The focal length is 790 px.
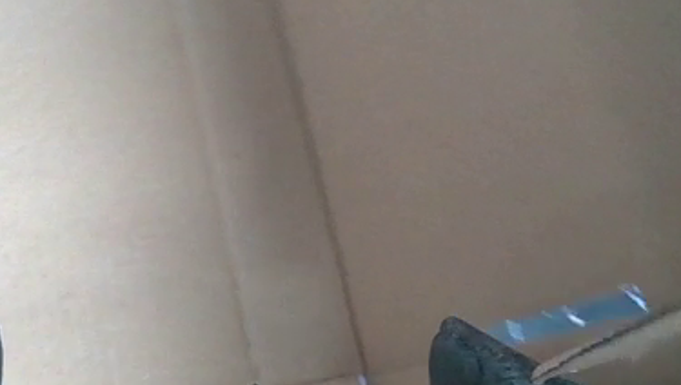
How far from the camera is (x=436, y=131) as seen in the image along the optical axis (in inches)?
7.32

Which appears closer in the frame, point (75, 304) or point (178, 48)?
point (75, 304)

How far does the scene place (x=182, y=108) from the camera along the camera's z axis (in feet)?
0.719

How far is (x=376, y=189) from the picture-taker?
0.206 meters

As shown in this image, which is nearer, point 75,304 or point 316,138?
point 75,304

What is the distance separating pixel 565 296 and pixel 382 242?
0.195 ft

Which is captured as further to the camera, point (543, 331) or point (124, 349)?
point (124, 349)

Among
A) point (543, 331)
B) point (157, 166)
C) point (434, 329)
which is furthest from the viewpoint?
point (157, 166)

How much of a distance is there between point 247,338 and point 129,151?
60mm

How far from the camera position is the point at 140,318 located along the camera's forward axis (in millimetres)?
197

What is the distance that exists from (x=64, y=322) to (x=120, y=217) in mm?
32

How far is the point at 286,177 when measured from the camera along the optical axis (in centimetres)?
22.7

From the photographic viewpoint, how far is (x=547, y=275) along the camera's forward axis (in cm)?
16.0

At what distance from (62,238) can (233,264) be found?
0.046 metres

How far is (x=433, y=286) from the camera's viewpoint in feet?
0.622

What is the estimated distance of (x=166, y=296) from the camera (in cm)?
20.2

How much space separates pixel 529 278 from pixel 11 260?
0.399 feet

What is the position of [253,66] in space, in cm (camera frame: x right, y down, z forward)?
(-2.6, -3.7, 23.3)

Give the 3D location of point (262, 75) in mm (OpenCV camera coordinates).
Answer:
(-24, -34, 233)

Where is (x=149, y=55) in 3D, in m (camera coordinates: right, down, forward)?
(-0.054, -0.039, 0.219)

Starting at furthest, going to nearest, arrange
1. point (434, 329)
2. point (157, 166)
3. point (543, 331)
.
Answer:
1. point (157, 166)
2. point (434, 329)
3. point (543, 331)

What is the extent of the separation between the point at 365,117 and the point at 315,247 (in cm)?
4.1

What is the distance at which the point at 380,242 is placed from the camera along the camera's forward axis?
0.678ft
